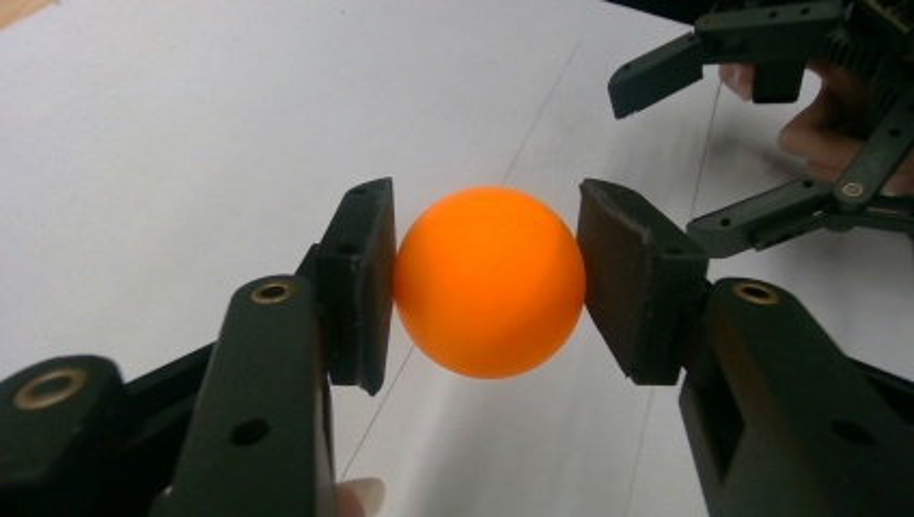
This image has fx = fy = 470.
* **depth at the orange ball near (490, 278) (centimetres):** 10
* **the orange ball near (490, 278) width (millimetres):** 43
